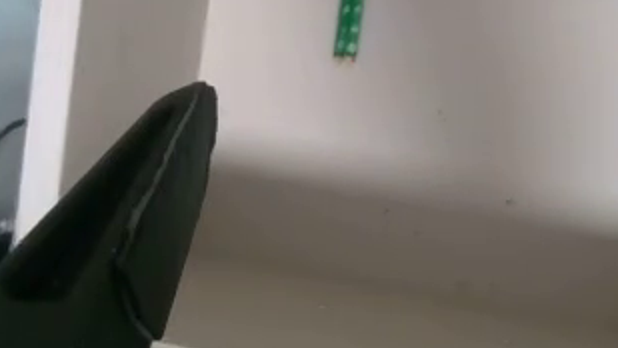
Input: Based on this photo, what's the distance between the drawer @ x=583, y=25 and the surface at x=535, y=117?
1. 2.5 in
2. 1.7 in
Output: 1
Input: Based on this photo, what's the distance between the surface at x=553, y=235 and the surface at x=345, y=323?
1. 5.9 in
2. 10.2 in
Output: 1
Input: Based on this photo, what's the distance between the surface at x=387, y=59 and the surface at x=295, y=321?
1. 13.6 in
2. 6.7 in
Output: 2
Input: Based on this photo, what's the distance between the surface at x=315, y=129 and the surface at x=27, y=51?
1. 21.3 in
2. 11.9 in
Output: 1
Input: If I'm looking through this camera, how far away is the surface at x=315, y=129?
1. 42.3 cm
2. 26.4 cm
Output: 1
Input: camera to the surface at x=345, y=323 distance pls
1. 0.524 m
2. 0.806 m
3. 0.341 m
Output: 3
